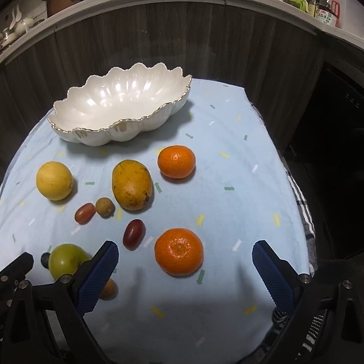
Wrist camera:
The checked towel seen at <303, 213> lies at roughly 19.6 centimetres from the camera.
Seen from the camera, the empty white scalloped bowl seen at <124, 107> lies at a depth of 33.7 centimetres.
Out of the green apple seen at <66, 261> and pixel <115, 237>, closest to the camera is the green apple seen at <66, 261>.
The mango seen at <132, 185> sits 18.3 centimetres from the camera.
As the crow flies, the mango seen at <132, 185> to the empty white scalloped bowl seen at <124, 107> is 23.9 centimetres.
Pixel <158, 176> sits 22.9 centimetres from the camera.
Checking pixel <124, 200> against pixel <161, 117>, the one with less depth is pixel <124, 200>.
